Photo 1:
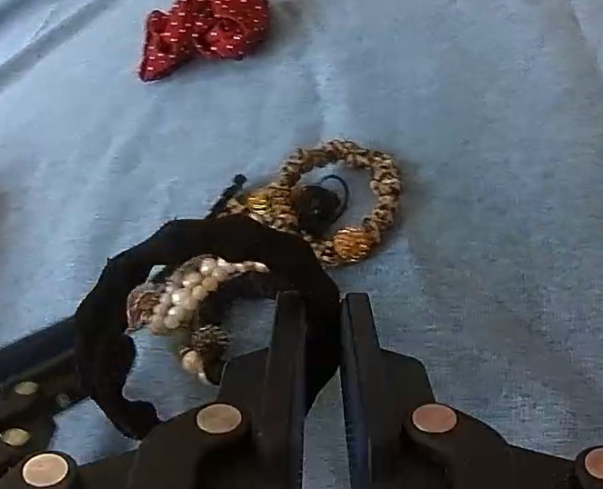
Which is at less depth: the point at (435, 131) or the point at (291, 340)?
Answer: point at (291, 340)
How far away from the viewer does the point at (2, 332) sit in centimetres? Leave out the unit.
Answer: 26.9
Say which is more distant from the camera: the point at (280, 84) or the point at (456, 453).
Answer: point at (280, 84)
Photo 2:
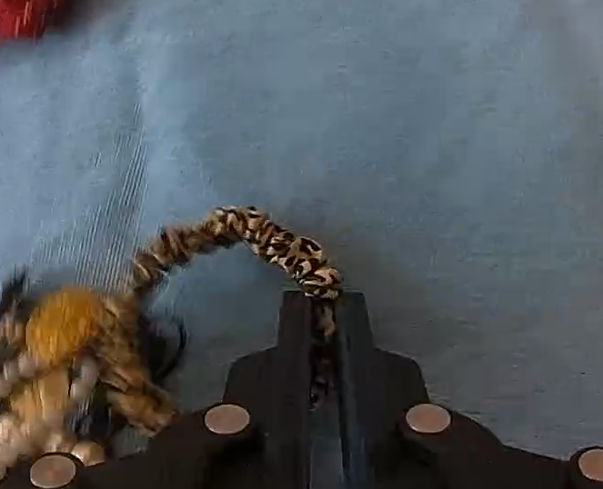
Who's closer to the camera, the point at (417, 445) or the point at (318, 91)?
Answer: point at (417, 445)
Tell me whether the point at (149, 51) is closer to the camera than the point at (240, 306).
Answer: No
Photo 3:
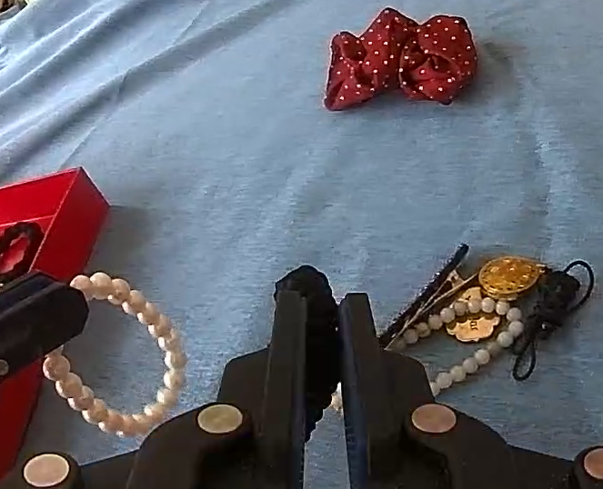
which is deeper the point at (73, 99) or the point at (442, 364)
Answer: point at (73, 99)
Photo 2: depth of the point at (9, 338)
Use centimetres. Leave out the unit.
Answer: 14.3
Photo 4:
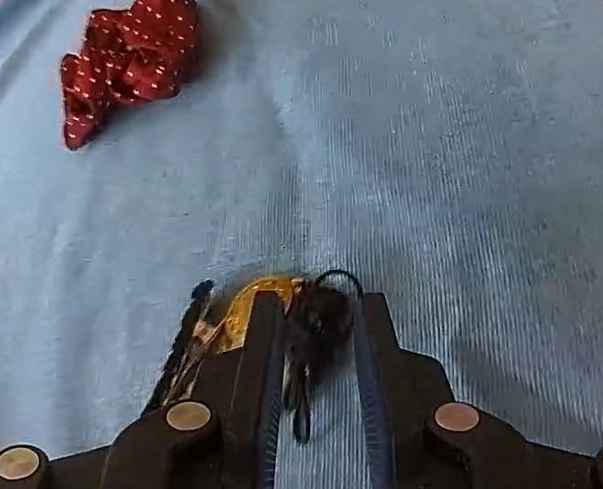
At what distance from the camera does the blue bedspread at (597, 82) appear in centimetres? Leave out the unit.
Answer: 14.1
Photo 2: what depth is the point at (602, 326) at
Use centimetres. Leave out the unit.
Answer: 11.9
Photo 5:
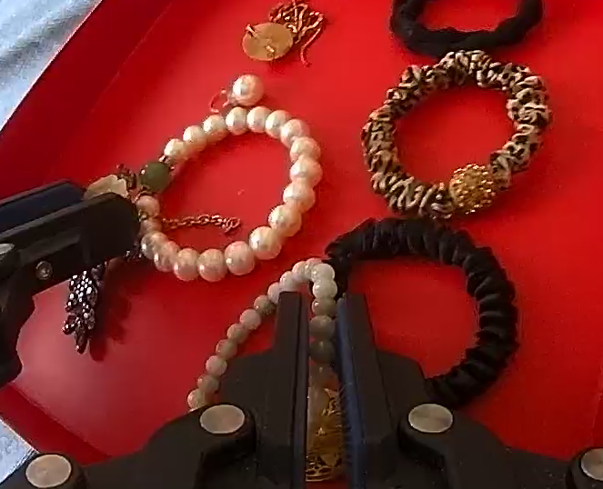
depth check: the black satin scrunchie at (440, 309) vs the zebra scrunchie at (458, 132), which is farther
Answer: zebra scrunchie
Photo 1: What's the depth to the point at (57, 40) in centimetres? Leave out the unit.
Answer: 45.8
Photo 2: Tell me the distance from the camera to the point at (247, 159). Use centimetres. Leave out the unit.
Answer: 15.8
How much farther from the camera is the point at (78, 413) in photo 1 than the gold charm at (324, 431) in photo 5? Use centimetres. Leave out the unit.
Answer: 9.4
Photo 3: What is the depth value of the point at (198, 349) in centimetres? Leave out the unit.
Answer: 25.7
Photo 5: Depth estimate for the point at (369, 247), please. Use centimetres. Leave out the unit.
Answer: 15.3
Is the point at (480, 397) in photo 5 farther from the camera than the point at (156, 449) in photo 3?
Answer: Yes
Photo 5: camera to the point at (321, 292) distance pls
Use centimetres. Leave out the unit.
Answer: 13.9
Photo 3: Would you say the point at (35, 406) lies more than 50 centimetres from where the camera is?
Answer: No
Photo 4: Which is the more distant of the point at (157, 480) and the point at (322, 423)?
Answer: point at (322, 423)
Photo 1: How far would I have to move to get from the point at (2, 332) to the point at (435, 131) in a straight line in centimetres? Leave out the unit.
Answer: 24.6
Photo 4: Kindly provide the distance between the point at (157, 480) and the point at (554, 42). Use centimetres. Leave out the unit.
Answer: 15.9
